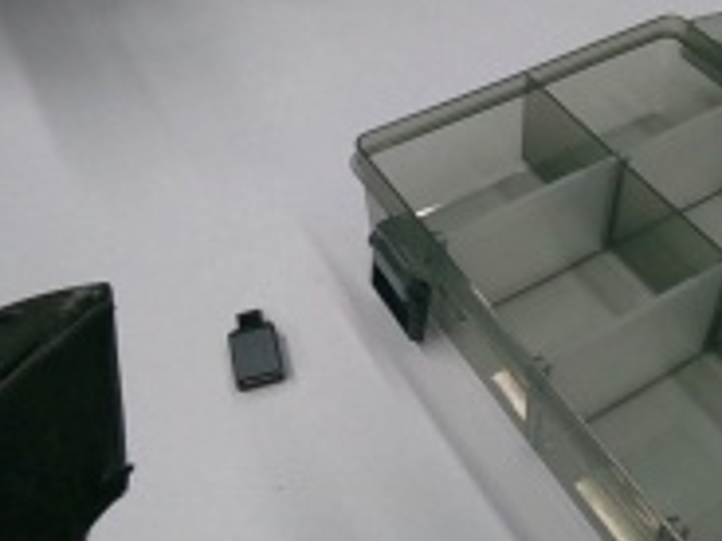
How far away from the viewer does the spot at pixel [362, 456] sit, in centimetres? 23.9 centimetres, roughly.
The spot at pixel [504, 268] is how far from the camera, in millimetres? Around 253 millimetres.
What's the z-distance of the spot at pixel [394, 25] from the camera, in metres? Estimated at 0.376 metres.
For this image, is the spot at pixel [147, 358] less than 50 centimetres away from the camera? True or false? True
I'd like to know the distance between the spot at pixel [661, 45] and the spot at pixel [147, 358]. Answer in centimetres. Best guess: 20.3 centimetres.
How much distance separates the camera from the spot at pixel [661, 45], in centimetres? 29.1 centimetres or so.
